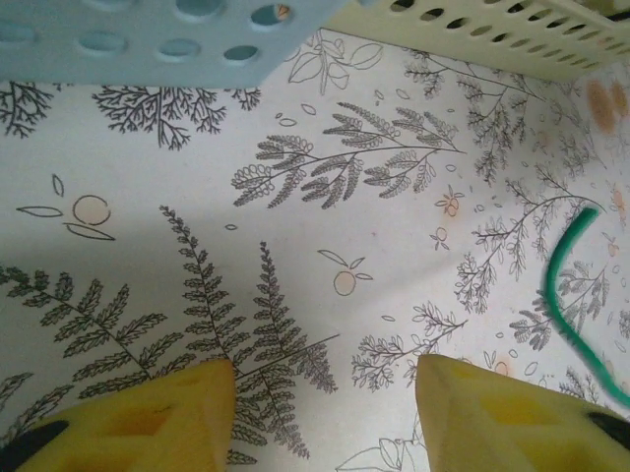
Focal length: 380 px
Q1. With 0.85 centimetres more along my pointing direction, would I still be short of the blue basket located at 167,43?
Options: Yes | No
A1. Yes

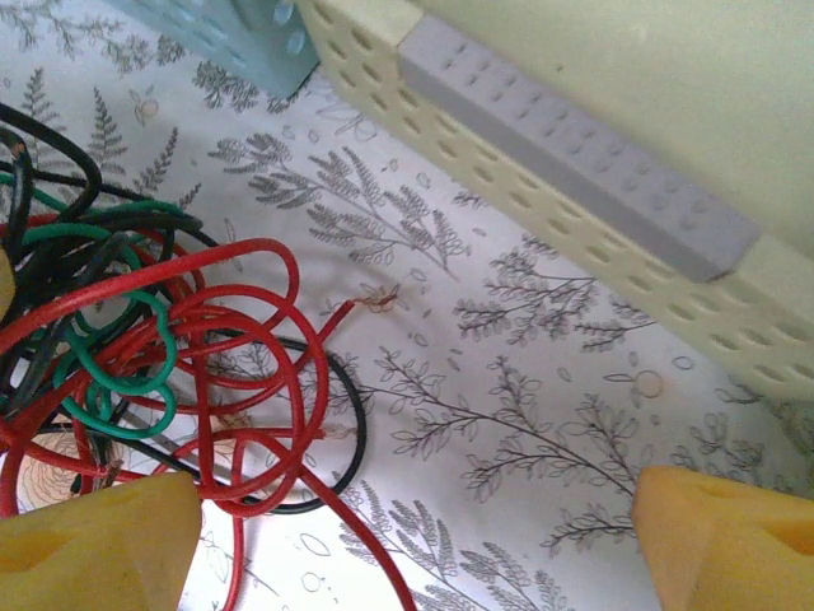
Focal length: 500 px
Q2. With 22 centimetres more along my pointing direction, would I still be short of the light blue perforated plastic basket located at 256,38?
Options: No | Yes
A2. No

